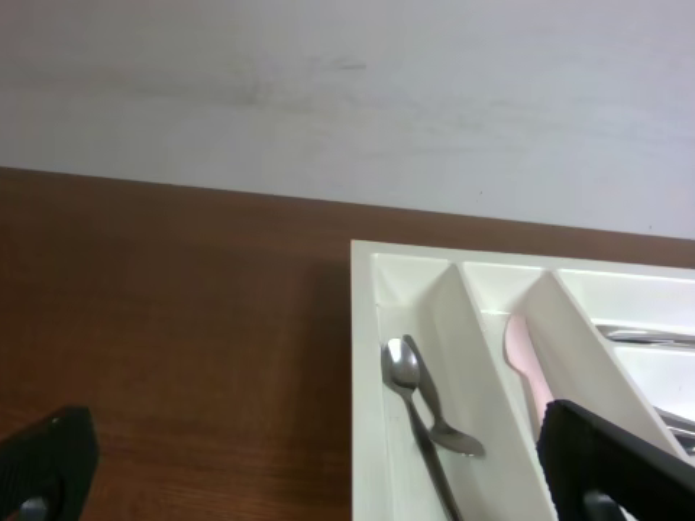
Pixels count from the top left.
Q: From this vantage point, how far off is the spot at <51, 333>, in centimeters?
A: 35.6 cm
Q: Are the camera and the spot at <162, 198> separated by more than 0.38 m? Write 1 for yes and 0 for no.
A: 1
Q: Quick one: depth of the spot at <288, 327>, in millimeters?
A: 391 mm
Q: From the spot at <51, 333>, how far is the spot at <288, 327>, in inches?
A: 7.4 in
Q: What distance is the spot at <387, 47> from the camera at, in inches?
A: 21.0 in
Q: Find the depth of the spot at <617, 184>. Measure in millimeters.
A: 593 mm
